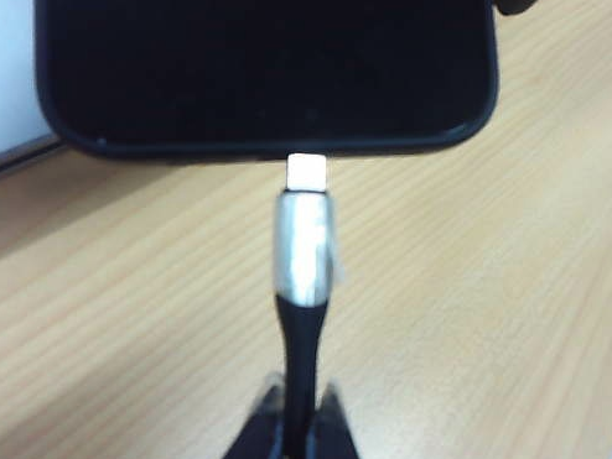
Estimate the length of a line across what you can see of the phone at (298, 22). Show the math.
True span ≈ 7.7 cm
Edges: (35, 22), (492, 22)
Span in the image = 492 − 35 = 457 px
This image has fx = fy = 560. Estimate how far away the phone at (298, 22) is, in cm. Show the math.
Distance = focal length × true span ÷ span in the image = 560 × 7.7 ÷ 457 = 9.4 cm
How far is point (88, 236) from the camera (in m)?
0.158
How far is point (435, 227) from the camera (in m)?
0.225
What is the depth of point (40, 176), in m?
0.158
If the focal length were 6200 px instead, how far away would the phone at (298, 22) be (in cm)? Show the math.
Distance = focal length × true span ÷ span in the image = 6200 × 7.7 ÷ 457 = 104.5 cm
